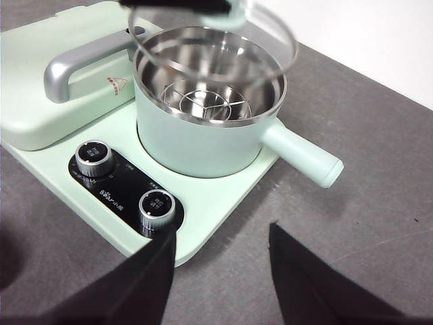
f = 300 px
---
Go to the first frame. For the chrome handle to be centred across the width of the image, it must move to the right.
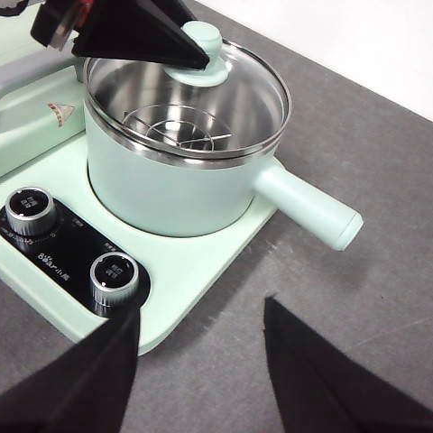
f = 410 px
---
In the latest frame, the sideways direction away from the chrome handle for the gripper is right.
